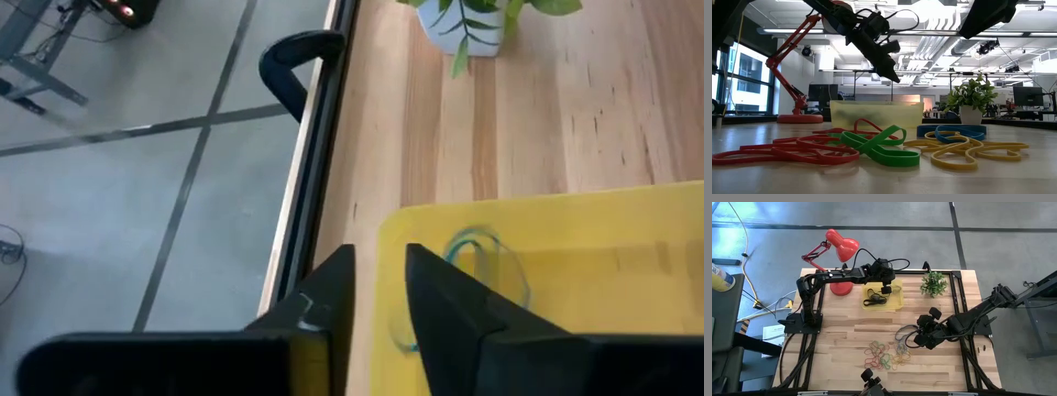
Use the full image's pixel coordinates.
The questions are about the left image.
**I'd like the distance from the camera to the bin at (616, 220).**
19.8 cm or so.

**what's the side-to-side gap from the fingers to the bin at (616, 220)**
I'd say 13.7 cm to the right.

